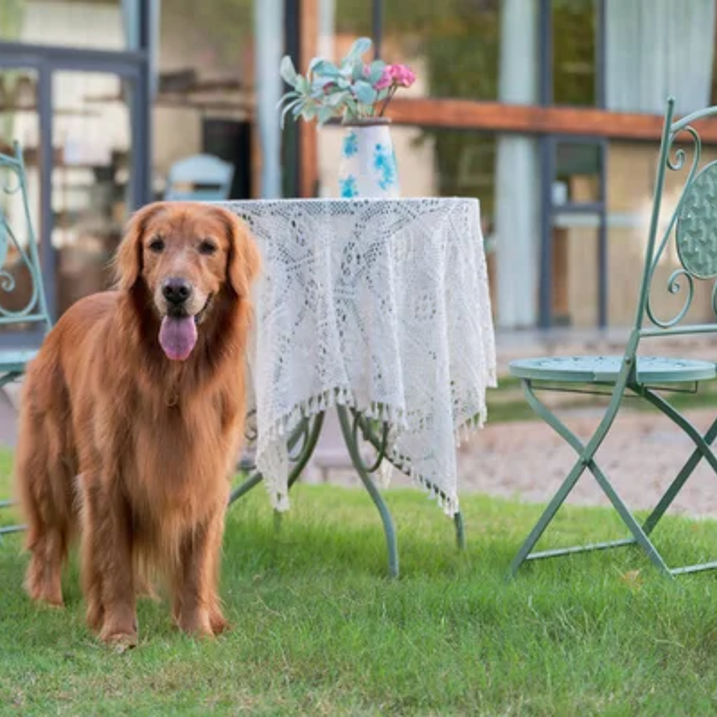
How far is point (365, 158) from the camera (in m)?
4.547
